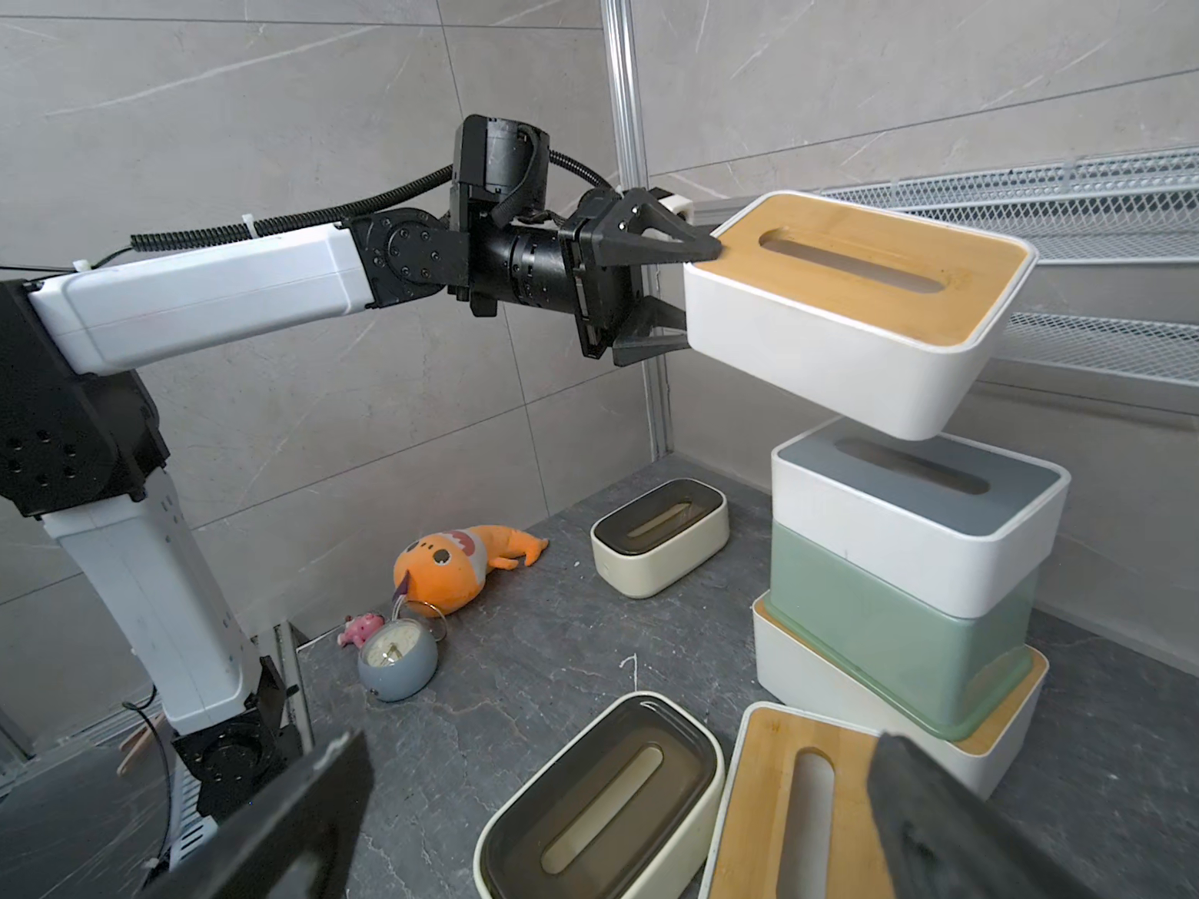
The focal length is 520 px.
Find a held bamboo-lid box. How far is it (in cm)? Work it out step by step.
Location: (835, 352)
Endpoints: (720, 238), (991, 352)
Apparent span = √((991 − 720)² + (352 − 238)²) = 294 px
True span ≈ 16.8 cm
Distance = focal length × true span / apparent span = 520 × 16.8 / 294 = 29.7 cm
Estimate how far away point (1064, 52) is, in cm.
44.8
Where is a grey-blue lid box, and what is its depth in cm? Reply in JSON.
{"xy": [913, 519], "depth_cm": 34.0}
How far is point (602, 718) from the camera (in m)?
0.459
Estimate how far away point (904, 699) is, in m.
0.395
